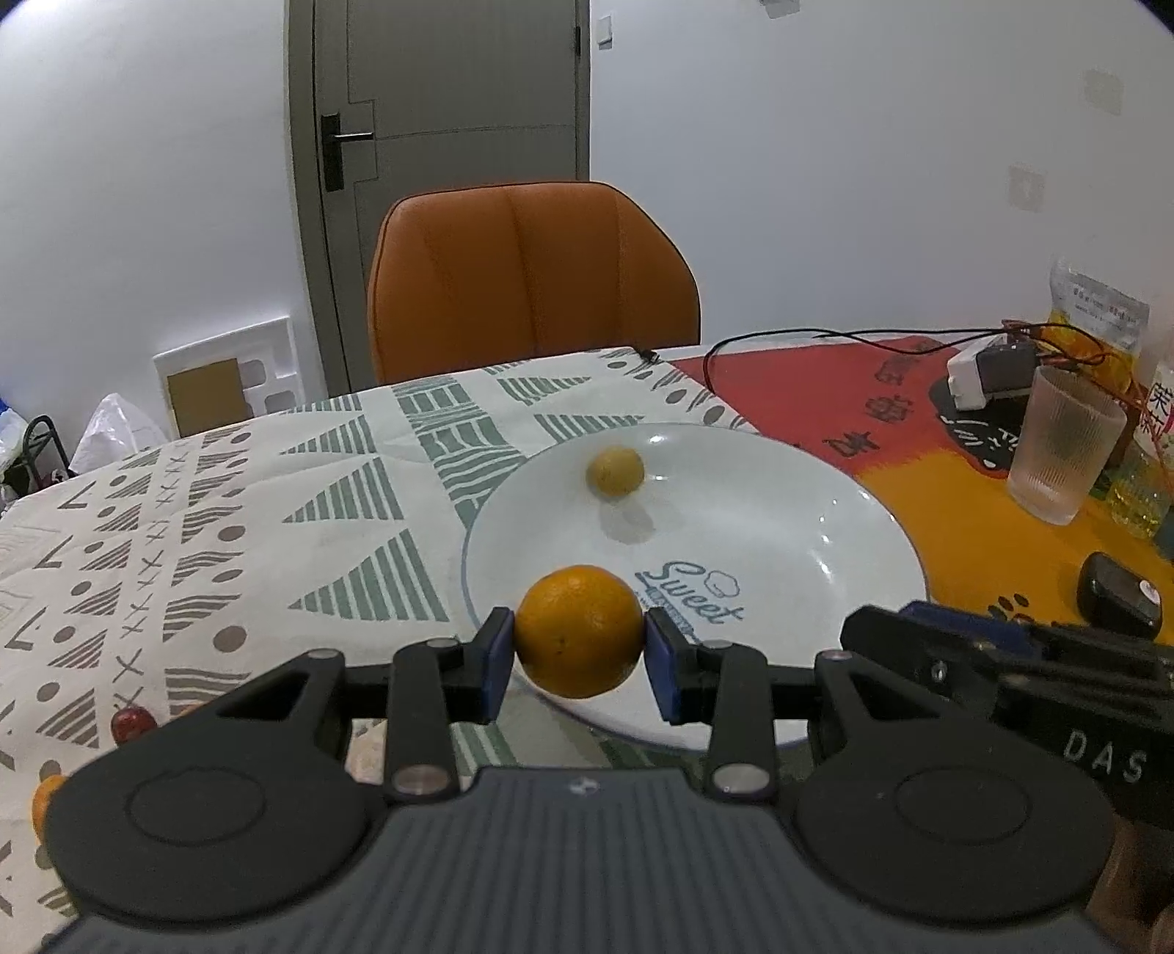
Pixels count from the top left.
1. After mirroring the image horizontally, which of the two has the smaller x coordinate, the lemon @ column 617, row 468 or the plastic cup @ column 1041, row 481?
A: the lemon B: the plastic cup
B
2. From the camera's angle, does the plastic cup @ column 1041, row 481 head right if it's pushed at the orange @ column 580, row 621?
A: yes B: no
B
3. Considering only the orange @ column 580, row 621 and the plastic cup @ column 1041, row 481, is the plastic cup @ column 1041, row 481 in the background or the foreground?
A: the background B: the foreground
A
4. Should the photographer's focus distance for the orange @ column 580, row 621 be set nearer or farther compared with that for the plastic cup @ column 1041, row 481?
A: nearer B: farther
A
